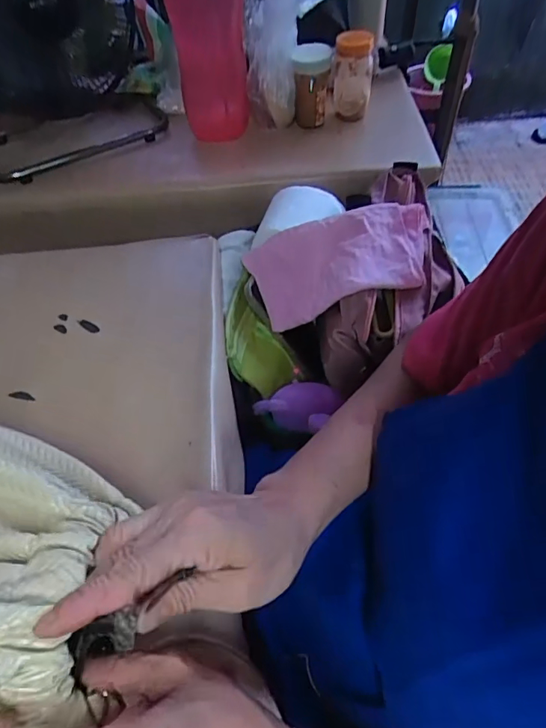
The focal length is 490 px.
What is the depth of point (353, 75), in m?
0.744
